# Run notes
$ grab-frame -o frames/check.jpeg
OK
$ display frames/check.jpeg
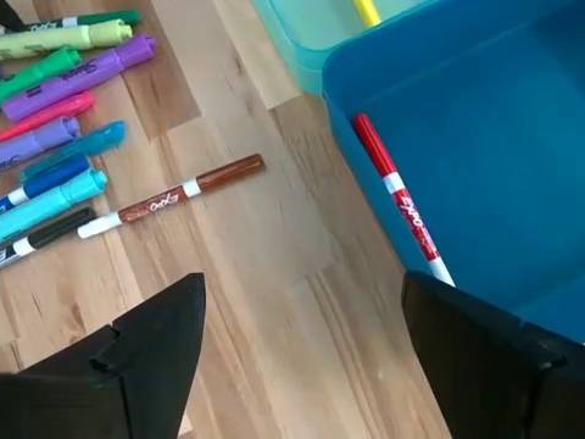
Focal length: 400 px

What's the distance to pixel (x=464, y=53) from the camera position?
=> roughly 11.1 inches
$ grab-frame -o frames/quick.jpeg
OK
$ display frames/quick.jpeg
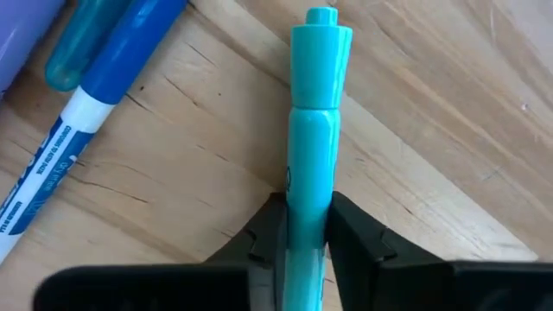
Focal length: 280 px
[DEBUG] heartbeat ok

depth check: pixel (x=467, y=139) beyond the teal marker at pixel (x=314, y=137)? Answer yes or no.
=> yes
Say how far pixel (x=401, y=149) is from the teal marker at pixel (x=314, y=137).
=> roughly 1.5 inches
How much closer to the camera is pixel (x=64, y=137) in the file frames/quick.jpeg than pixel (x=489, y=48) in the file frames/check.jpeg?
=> 8.0 inches
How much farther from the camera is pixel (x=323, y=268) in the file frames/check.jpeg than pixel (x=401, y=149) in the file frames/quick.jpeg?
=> 6.2 inches
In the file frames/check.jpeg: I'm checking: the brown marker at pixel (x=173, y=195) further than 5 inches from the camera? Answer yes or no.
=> yes
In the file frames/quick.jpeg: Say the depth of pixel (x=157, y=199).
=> roughly 3.8 inches
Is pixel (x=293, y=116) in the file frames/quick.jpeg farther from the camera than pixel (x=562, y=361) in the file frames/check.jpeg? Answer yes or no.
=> yes
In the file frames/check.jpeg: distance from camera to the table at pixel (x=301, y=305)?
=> roughly 10.0 inches
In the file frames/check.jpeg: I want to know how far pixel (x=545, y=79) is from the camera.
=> roughly 10.9 inches
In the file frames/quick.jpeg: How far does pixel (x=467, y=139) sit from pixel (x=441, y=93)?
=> roughly 0.8 inches
